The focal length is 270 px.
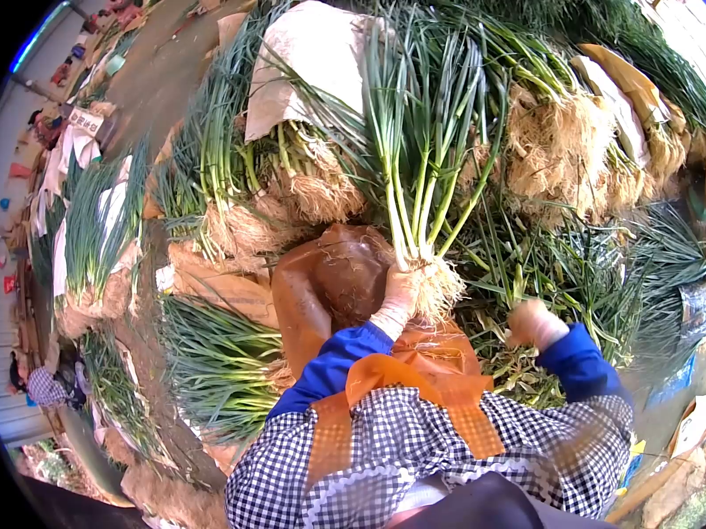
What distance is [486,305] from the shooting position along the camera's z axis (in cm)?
64.5

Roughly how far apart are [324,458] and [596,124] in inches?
29.36

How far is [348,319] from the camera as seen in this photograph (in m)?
0.55

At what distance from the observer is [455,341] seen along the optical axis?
0.50 meters

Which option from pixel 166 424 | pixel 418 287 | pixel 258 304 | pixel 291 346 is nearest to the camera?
pixel 418 287

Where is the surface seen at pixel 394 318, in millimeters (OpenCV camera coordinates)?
(69, 91, 444)

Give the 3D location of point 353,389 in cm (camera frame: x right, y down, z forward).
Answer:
(-0.2, 15.0, 30.0)

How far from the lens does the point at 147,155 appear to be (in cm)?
126.7

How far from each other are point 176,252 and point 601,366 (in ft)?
4.20

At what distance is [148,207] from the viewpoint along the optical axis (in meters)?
1.18

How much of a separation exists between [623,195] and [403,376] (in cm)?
101.7

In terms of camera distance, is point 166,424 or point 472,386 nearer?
point 472,386

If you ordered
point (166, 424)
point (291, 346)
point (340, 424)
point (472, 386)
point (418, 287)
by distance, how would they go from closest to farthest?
point (340, 424)
point (472, 386)
point (418, 287)
point (291, 346)
point (166, 424)

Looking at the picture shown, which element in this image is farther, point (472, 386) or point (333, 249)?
point (333, 249)

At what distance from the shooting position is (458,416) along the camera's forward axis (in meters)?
0.25

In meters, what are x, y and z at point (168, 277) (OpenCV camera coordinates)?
(-0.920, 0.060, 1.112)

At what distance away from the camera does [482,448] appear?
20.0 centimetres

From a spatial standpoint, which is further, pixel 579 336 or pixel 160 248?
pixel 160 248

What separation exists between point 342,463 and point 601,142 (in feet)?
2.51

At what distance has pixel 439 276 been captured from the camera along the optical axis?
1.528 ft

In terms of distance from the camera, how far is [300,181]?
19.47 inches

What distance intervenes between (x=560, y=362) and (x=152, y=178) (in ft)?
6.13

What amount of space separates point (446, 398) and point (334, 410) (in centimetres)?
13.9
